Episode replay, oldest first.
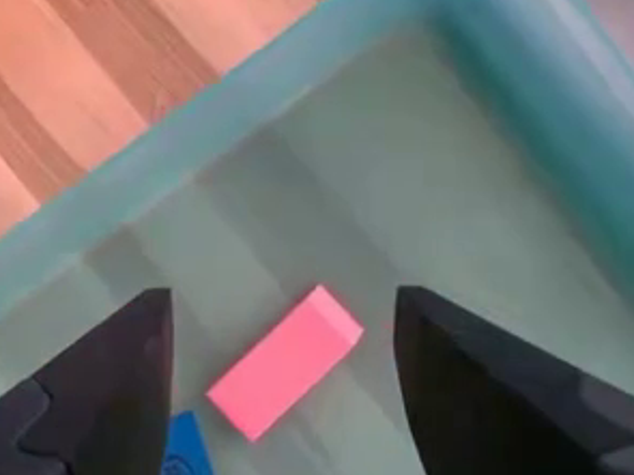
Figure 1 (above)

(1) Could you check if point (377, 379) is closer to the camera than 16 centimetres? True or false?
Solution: False.
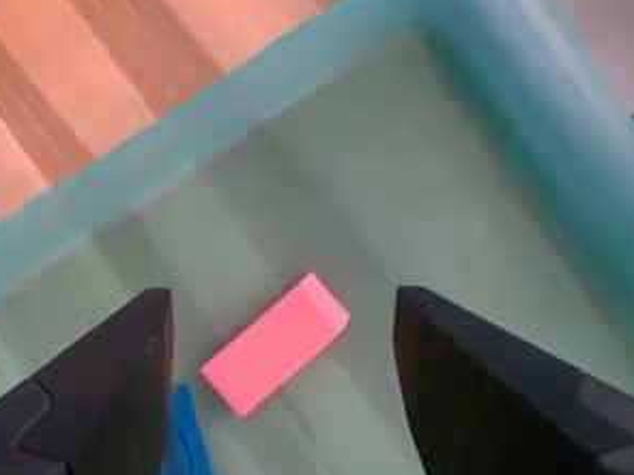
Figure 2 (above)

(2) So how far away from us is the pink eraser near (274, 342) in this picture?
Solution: 23.7 centimetres.
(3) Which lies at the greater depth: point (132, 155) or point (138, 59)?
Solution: Point (138, 59).
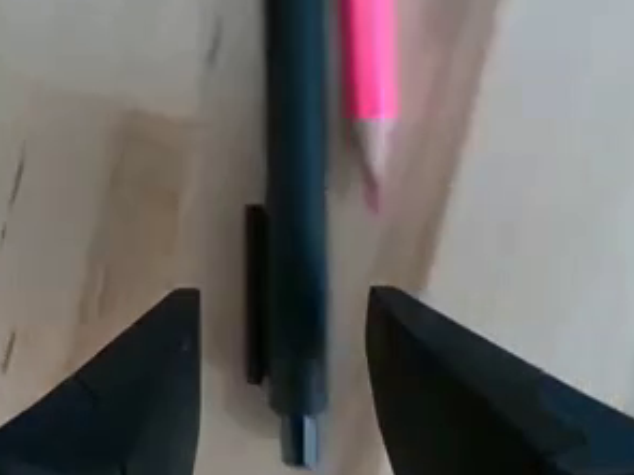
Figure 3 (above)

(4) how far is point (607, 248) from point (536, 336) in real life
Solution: 1.9 centimetres.
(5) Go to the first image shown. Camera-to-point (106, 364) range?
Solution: 7.6 centimetres.
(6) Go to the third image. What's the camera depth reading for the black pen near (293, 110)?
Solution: 11.2 centimetres.
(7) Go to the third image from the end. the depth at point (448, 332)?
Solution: 9.1 centimetres.
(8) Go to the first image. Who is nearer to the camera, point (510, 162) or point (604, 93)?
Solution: Point (604, 93).
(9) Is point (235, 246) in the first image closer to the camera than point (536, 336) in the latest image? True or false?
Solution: False.
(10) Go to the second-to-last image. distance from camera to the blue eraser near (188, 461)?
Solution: 22.4 centimetres.
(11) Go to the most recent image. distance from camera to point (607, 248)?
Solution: 12.2 centimetres.
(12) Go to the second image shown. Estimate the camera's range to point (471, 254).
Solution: 25.8 centimetres.
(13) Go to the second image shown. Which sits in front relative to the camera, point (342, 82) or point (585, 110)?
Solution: Point (585, 110).
